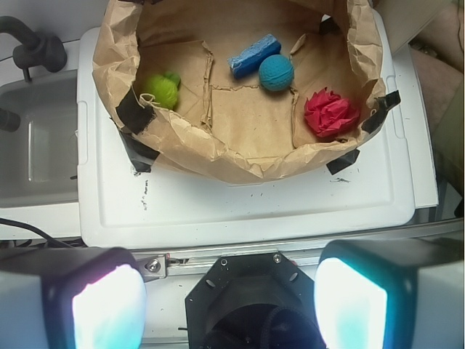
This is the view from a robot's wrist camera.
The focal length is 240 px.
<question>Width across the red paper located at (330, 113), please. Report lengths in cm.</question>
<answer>5.5</answer>
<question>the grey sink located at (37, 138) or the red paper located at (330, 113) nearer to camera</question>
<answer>red paper</answer>
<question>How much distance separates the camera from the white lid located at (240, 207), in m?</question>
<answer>0.289</answer>
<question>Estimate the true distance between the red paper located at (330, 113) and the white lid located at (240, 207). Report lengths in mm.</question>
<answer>146</answer>
